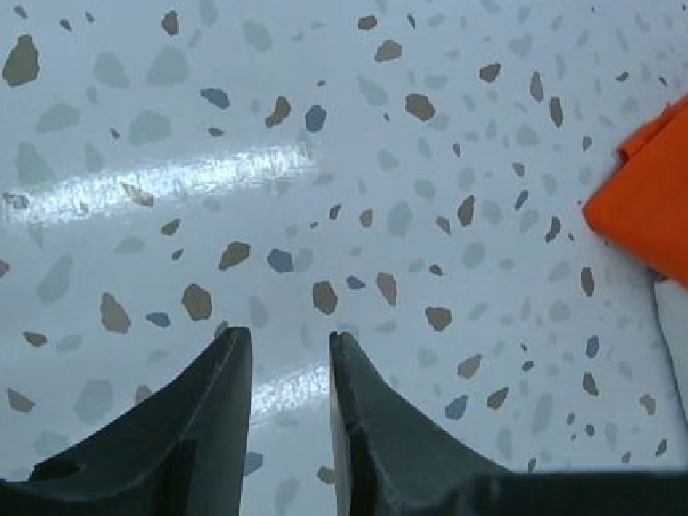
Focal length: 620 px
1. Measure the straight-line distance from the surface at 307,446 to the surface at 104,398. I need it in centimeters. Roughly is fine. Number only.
11
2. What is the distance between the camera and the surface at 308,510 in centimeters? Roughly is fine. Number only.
34
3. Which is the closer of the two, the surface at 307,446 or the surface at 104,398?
surface at 104,398
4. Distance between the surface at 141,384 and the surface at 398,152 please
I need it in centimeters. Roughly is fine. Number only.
19
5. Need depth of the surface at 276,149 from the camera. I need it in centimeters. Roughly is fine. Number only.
33
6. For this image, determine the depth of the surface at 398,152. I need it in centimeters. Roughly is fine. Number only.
37
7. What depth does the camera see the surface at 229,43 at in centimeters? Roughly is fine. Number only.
32
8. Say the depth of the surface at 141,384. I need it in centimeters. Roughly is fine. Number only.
30
